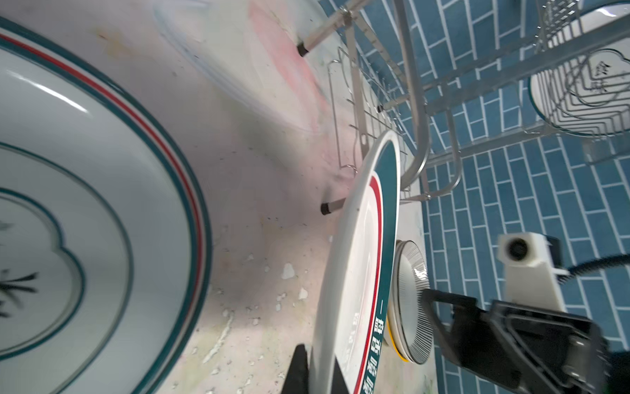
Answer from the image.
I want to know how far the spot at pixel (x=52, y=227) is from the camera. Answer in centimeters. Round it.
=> Depth: 12 centimeters.
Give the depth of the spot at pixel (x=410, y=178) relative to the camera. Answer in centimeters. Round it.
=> It's about 26 centimeters away.
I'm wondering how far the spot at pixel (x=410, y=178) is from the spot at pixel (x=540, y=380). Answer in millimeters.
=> That's roughly 178 millimeters.
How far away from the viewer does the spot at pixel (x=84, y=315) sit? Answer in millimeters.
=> Estimated at 115 millimeters.
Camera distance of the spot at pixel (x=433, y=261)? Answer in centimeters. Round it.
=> Its depth is about 79 centimeters.
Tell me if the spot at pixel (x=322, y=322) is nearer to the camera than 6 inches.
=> Yes
